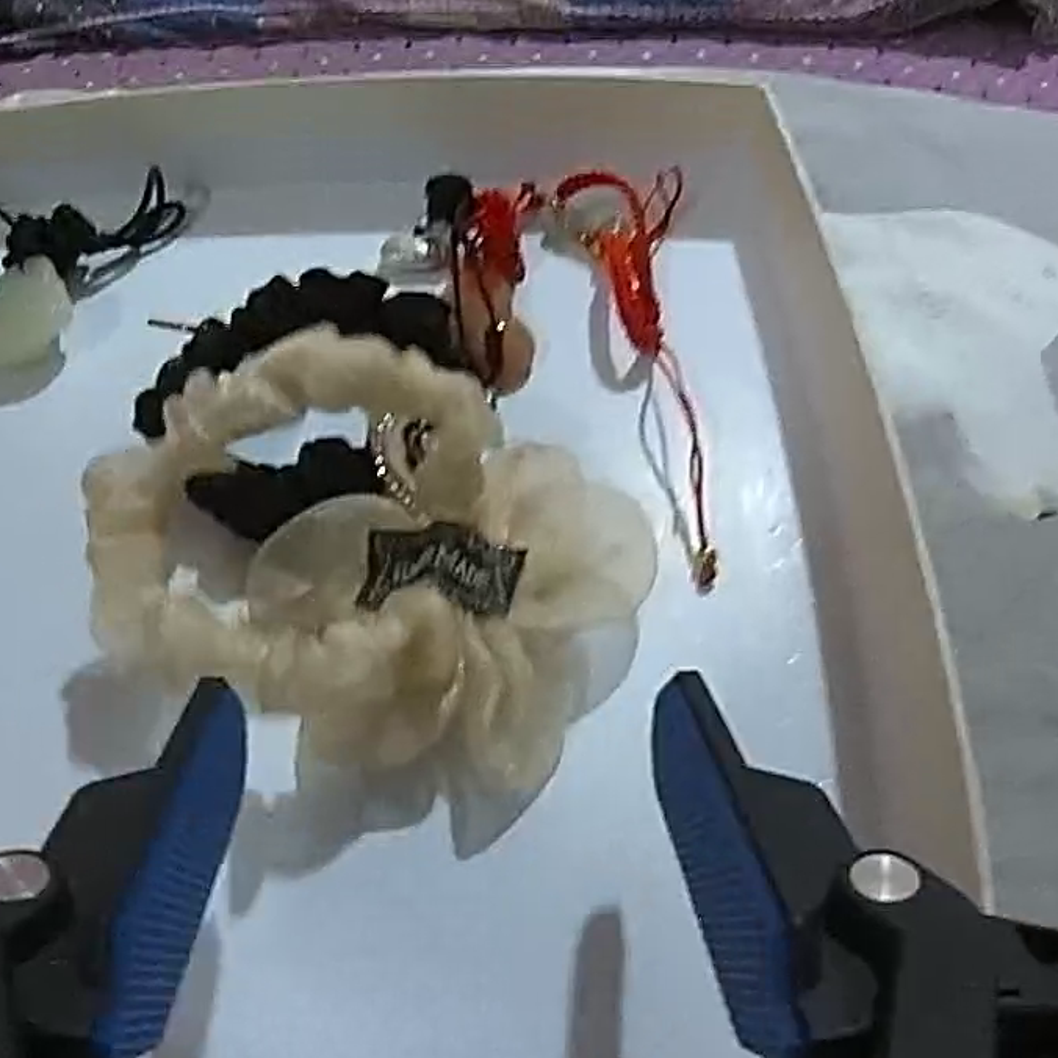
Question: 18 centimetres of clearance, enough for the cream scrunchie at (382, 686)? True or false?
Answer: True

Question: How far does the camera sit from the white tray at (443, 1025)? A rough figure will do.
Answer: 12 centimetres

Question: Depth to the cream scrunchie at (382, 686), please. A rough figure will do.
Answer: 14 centimetres

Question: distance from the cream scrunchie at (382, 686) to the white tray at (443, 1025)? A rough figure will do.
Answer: 5 centimetres

